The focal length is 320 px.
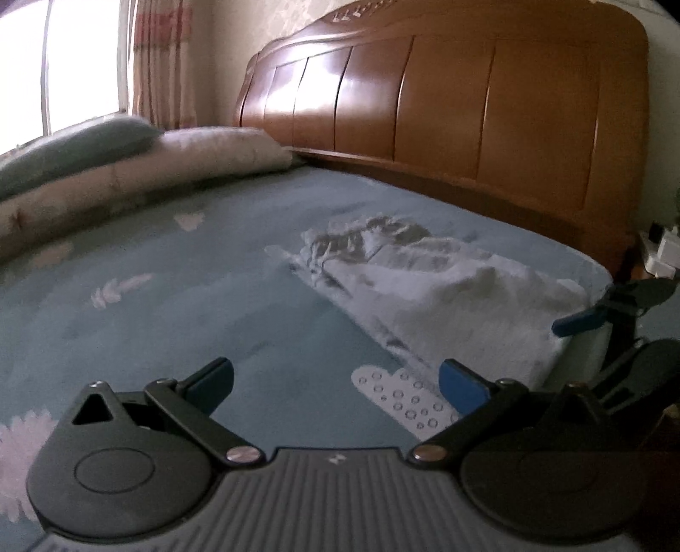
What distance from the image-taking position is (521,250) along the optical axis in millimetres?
473

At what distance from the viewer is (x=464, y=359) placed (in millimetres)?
250

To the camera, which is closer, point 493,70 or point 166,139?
point 493,70

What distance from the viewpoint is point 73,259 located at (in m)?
0.49

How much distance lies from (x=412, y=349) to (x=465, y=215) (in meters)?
0.45

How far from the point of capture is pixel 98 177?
0.64m

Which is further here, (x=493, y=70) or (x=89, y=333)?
(x=493, y=70)

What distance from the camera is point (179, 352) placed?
283 millimetres

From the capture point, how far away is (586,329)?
0.698 ft

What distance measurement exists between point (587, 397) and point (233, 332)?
0.31m

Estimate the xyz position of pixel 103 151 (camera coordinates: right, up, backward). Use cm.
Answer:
(-67.4, 38.5, -66.1)

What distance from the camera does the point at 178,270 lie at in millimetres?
431

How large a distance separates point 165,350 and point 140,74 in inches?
92.66

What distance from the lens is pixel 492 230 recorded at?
1.793 ft

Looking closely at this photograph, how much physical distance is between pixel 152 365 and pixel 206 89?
95.72 inches

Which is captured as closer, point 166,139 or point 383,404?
point 383,404

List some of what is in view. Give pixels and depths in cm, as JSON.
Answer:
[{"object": "wooden headboard", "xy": [467, 114], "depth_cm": 57.2}, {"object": "blue bed sheet", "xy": [212, 296], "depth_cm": 37.0}, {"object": "pale grey garment", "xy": [441, 289], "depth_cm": 30.4}]

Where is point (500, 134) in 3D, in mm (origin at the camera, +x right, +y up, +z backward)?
(334, 308, -526)
